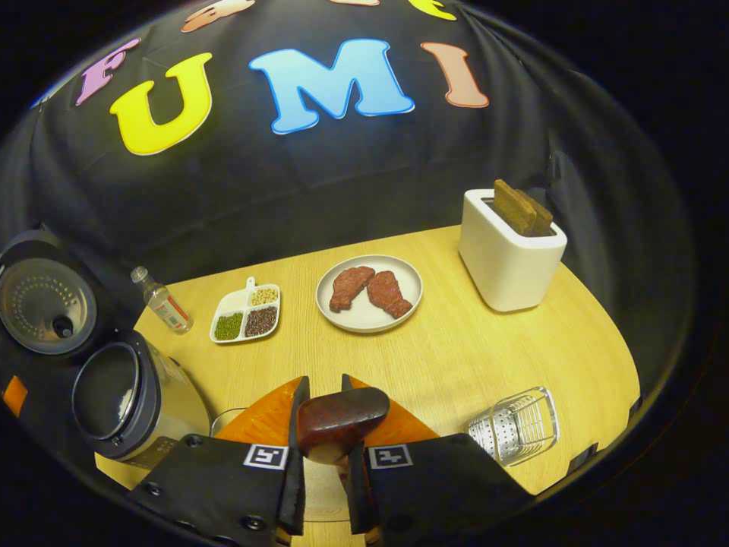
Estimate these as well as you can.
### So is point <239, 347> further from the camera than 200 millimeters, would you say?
yes

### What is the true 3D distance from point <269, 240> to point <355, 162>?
322 millimeters

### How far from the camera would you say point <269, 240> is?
612 millimeters

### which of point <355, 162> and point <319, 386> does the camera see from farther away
point <355, 162>

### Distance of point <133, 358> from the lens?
188 millimeters

